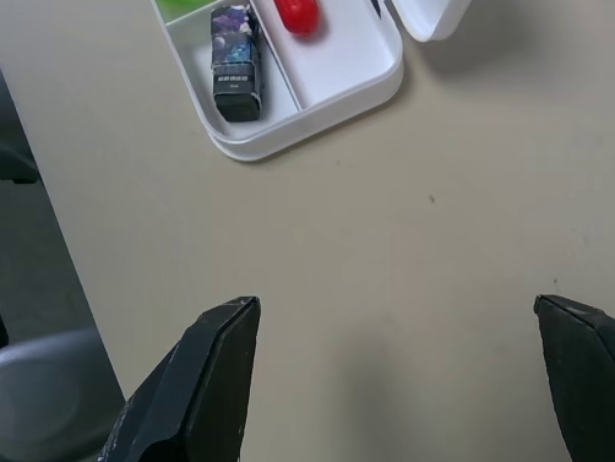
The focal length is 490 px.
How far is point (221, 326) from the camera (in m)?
0.100
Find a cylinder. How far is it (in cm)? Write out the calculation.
Location: (297, 10)
Edges: (279, 14), (319, 14)
Apparent span = 319 - 279 = 40 px
Physical span ~ 1.6 cm
Distance from the camera = focal length * physical span / apparent span = 490 * 1.6 / 40 = 19.6 cm
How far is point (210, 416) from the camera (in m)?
0.087
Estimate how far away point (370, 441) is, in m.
0.176
